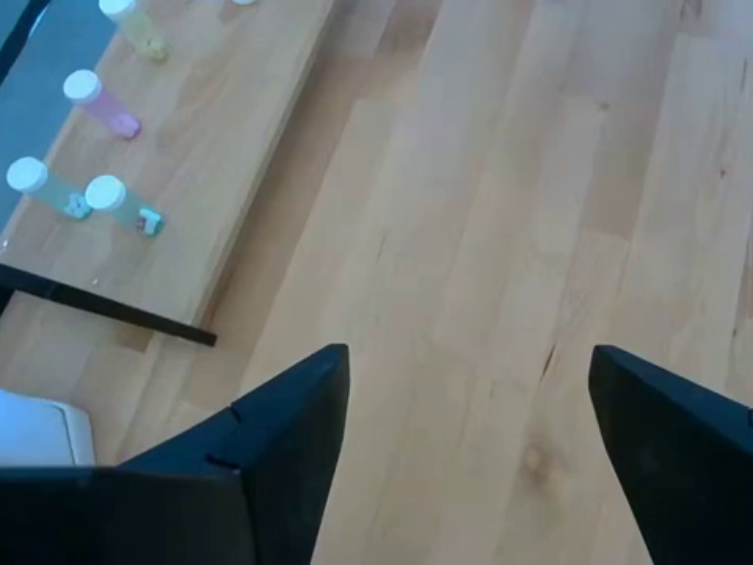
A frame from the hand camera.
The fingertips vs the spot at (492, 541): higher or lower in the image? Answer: Higher.
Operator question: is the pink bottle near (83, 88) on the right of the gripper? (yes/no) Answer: no
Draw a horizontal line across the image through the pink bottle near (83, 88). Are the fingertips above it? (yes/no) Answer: No.
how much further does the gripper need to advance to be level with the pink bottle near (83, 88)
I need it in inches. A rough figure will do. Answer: 13 in forward.
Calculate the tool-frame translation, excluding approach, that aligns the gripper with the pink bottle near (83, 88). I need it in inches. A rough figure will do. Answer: 11 in left and 3 in up.
